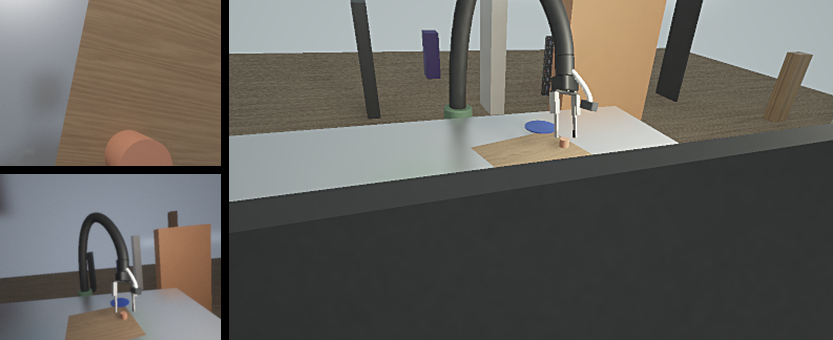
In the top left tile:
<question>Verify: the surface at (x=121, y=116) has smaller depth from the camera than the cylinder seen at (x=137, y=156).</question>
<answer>Nope.</answer>
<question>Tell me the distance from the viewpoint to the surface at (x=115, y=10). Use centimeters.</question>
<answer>11.2 cm.</answer>
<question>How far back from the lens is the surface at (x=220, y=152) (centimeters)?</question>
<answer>12.9 cm.</answer>
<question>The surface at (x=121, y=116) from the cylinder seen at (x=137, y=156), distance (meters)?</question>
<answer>0.027 m.</answer>
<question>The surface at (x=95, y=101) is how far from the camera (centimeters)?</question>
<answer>10.7 cm.</answer>
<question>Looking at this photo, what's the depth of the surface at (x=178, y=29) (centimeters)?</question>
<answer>12.3 cm.</answer>
